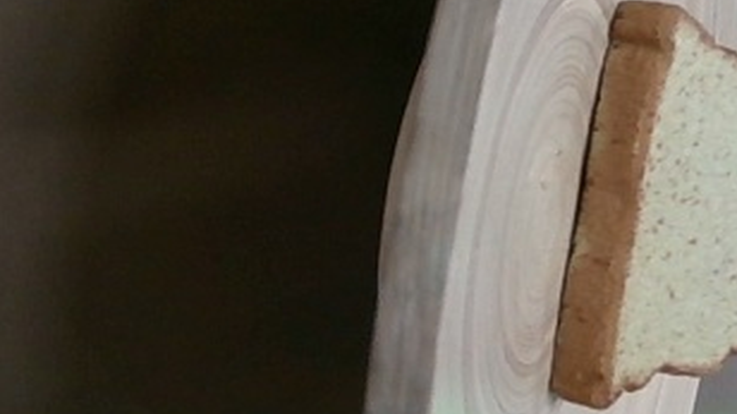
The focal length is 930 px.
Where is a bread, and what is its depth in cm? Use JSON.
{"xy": [692, 130], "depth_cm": 23.0}
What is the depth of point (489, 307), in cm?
18.1
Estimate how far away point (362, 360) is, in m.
0.247
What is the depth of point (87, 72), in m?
0.160
